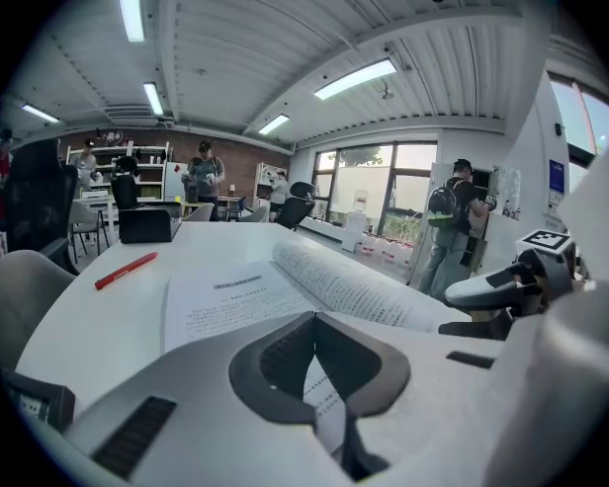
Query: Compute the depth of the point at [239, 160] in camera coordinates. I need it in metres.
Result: 3.789 m
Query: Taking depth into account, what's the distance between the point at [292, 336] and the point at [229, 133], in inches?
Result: 190.6 in
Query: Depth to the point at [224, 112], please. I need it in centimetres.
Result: 253.9 cm
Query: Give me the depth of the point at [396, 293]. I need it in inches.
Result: 6.0 in
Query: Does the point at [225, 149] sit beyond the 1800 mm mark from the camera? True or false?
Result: True
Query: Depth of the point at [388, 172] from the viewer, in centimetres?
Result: 281.9 cm
